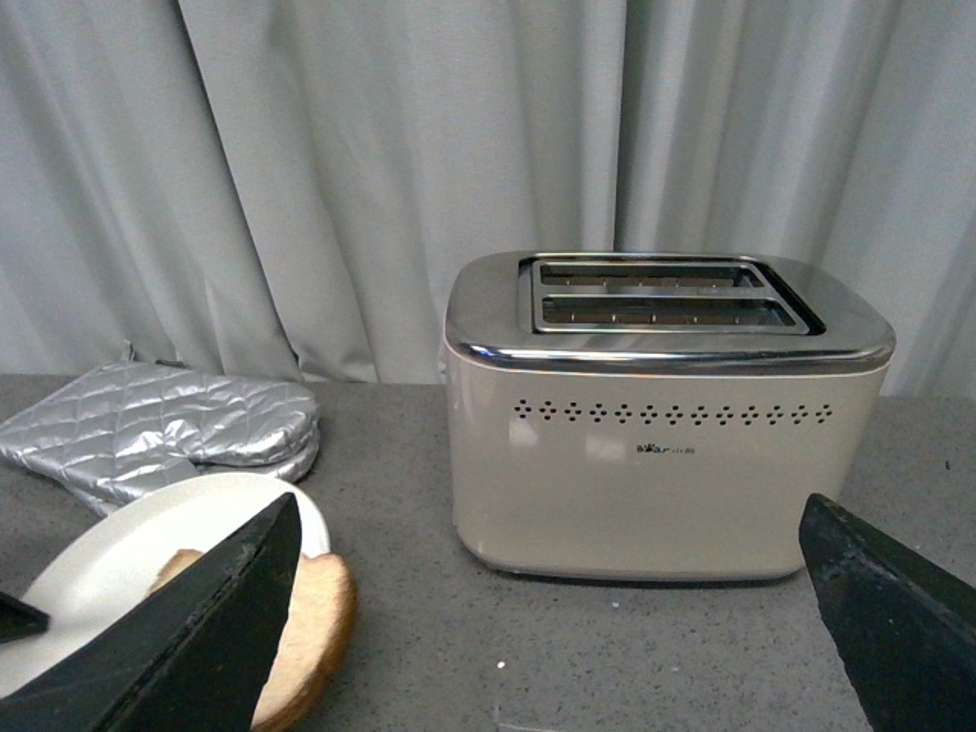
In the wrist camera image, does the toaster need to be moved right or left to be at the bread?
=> left
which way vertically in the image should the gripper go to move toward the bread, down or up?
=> down
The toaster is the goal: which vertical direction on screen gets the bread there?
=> up
